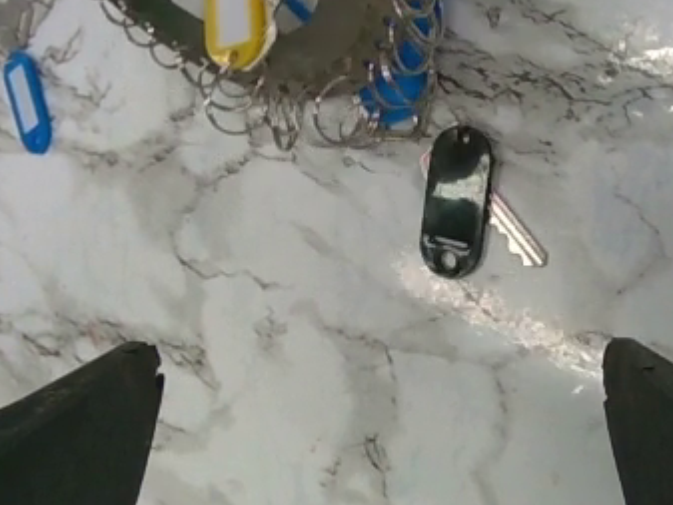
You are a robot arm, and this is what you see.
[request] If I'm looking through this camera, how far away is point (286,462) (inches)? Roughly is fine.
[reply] The depth is 12 inches.
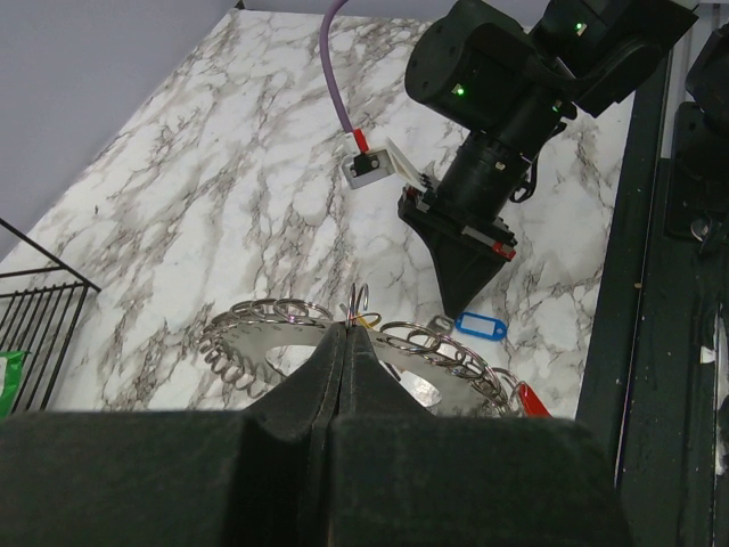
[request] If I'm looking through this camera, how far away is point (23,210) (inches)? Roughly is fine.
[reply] The depth is 24 inches.
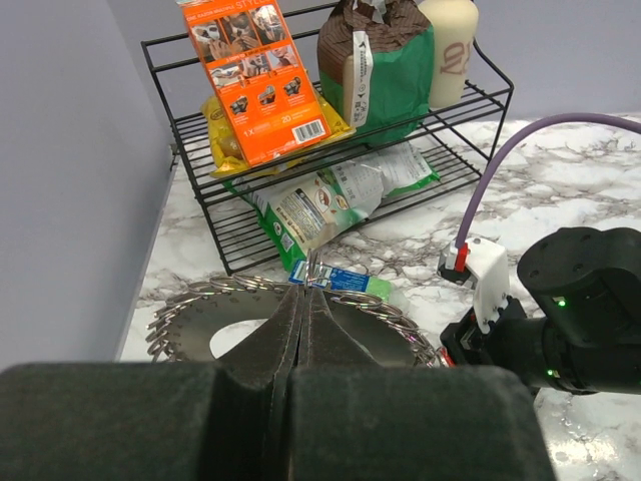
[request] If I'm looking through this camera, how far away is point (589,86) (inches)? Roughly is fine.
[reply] The depth is 28 inches.
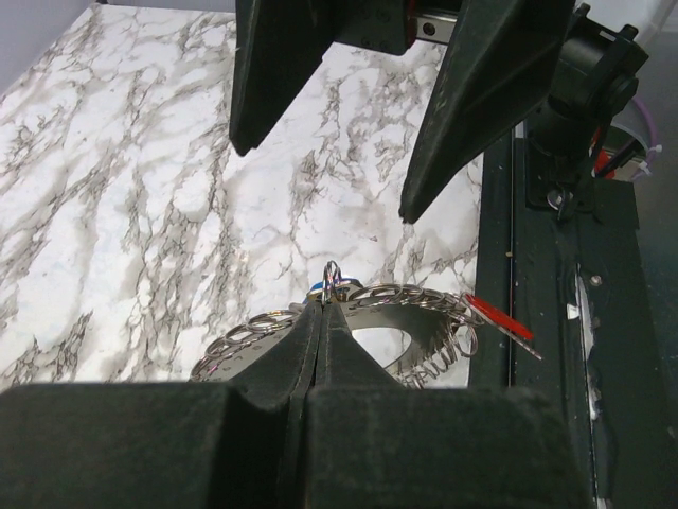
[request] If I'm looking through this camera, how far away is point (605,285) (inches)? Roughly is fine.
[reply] The depth is 16 inches.
